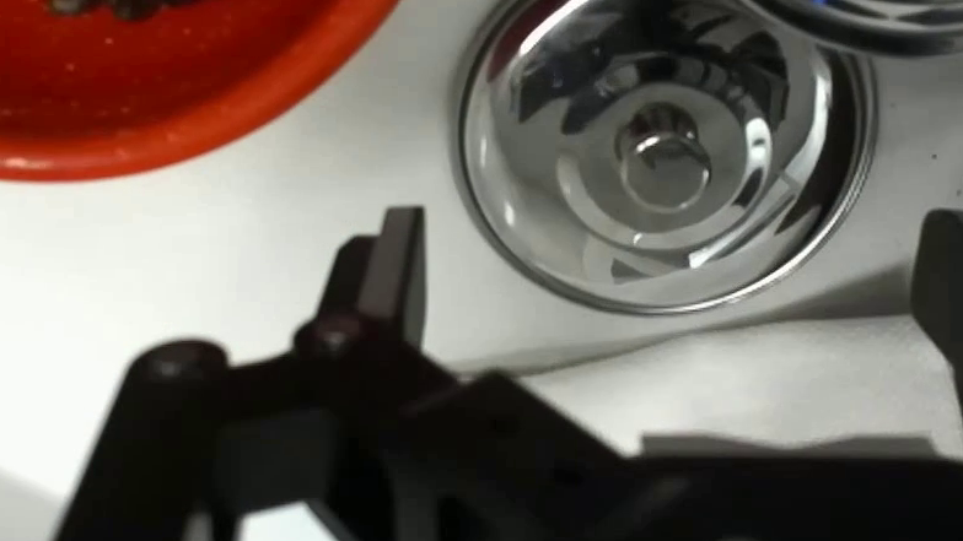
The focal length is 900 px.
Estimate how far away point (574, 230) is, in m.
0.199
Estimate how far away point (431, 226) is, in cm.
21.1
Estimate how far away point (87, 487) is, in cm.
8.8
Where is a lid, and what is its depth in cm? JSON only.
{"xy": [668, 124], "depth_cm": 18.7}
